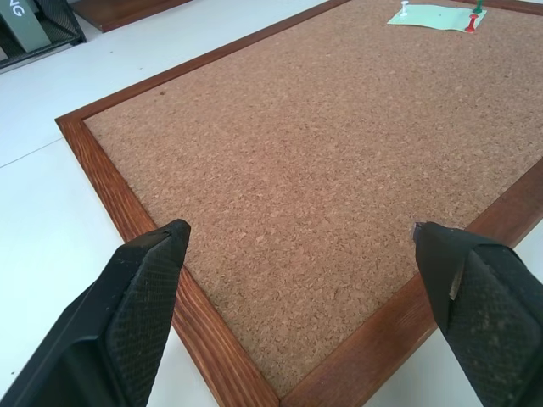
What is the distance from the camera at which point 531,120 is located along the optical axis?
0.637ft

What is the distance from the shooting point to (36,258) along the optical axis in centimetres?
18.5

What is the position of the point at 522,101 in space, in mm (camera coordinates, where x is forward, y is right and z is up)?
(208, 158, 66)

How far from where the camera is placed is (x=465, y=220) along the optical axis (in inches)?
6.04

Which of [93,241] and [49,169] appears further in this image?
[49,169]

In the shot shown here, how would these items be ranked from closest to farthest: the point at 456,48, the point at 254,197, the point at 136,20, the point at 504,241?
the point at 504,241
the point at 254,197
the point at 456,48
the point at 136,20

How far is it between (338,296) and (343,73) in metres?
0.191

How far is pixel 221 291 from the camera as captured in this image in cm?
14.6

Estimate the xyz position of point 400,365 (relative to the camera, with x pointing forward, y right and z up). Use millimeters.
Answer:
(117, 46, -57)

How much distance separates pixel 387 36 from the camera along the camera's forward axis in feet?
0.968

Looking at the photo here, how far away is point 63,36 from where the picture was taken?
0.428m

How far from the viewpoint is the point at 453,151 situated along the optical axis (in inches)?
7.30

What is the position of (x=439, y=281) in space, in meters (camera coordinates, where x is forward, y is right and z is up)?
(0.087, 0.044, -0.020)

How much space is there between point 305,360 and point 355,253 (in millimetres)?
51

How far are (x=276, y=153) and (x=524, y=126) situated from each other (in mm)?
145

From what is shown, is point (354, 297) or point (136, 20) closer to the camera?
point (354, 297)

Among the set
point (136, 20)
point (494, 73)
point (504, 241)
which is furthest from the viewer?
point (136, 20)

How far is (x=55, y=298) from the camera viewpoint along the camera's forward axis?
0.166m

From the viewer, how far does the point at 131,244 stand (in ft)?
0.259

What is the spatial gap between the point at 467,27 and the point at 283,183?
0.775 ft

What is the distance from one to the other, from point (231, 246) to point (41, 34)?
1.413 ft

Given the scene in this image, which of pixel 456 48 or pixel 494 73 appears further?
pixel 456 48

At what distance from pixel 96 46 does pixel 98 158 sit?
0.915ft
